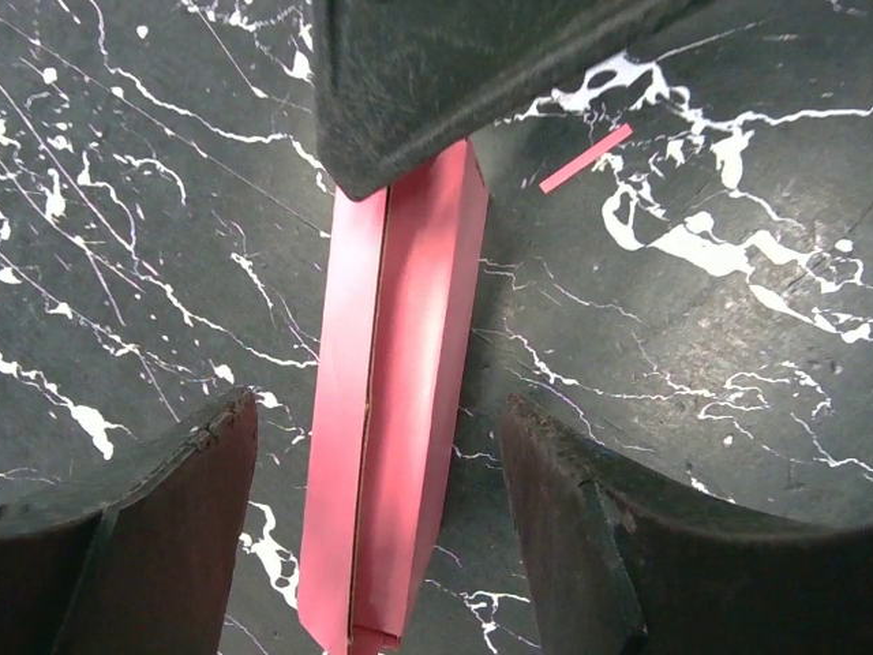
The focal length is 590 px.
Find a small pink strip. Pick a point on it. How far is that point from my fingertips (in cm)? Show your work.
Where the fingertips would meet: pixel (376, 403), depth ≈ 14.9 cm
Small pink strip: pixel (619, 135), depth ≈ 20.1 cm
Ahead = object depth - fingertip depth = 20.1 - 14.9 = 5.2 cm
Right of the fingertips ≈ 8.2 cm
Down from the fingertips ≈ -8.5 cm
Total distance = sqrt(ahead^2 + right^2 + down^2) = sqrt(5.2^2 + 8.2^2 + (-8.5)^2) = 12.9 cm
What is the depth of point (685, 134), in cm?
19.6
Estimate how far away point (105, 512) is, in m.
0.07
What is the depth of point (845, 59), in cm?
18.4
